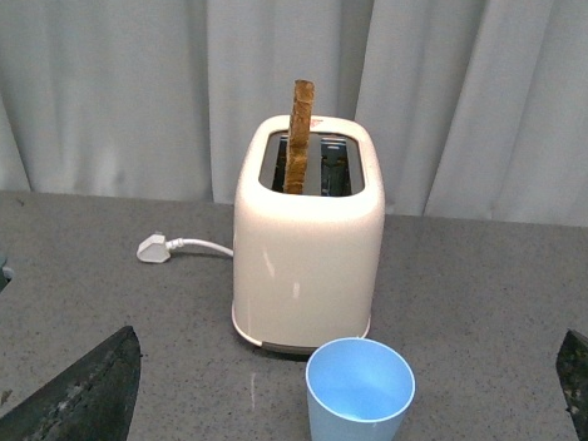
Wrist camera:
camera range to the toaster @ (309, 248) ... 16 in
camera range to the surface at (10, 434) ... 3 in
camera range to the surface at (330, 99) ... 26 in
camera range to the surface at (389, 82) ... 25 in
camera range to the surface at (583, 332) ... 21 in
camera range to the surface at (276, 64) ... 25 in
